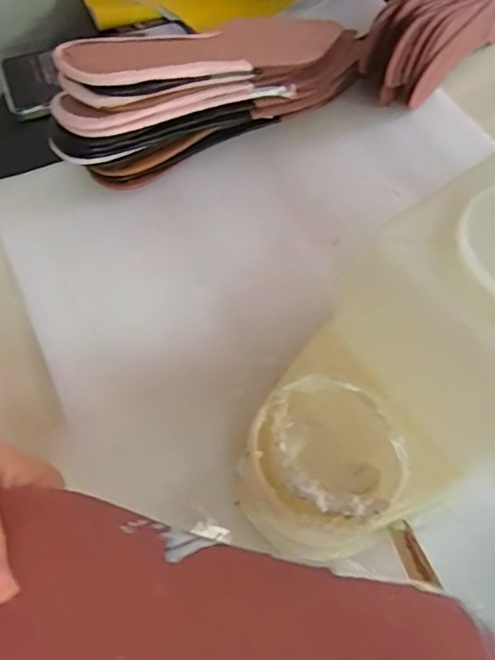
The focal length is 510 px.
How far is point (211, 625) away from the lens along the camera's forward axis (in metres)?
0.186

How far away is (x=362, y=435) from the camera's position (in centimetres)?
25.4

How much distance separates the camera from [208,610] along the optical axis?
0.616 ft

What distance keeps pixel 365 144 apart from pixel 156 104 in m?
0.166

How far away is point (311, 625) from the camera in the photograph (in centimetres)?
18.5

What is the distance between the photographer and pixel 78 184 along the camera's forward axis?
33.9cm

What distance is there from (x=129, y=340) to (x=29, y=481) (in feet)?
0.348

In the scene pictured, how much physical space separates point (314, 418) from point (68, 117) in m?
0.227

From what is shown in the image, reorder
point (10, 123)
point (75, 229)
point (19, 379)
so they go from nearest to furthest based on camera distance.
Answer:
point (19, 379) → point (75, 229) → point (10, 123)

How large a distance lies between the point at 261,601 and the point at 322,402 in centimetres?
9.6

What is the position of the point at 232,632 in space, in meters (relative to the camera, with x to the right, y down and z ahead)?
(-0.005, 0.103, 0.185)

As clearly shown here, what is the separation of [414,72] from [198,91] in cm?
16.7

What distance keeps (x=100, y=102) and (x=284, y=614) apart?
27.5cm

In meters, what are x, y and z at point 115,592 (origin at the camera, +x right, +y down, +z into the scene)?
(-0.046, 0.091, 0.187)

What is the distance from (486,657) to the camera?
0.557 ft

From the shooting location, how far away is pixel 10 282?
0.310m

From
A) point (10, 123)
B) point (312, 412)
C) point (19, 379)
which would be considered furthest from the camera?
point (10, 123)

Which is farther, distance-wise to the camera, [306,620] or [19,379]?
[19,379]

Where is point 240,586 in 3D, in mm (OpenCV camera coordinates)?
(-2, 90, 190)

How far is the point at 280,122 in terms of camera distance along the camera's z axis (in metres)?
0.379

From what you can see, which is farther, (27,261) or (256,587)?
(27,261)

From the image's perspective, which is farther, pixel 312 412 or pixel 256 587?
pixel 312 412

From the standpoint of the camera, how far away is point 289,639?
0.184m
